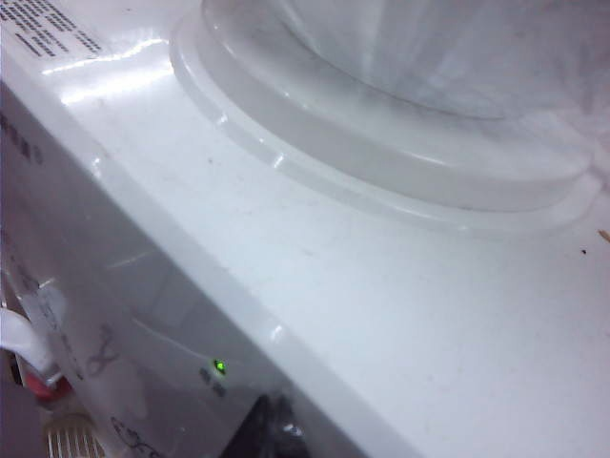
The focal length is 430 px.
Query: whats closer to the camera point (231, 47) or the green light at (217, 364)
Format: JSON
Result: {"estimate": "green light at (217, 364)"}
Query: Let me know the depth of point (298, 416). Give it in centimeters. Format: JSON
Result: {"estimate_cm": 10.1}
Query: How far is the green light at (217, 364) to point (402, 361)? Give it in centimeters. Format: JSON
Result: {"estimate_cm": 4.9}
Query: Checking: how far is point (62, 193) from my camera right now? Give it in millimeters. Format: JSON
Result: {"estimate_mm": 146}
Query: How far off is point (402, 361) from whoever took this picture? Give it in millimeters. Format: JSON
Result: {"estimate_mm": 105}
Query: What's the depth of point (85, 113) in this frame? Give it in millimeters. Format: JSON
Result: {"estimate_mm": 141}
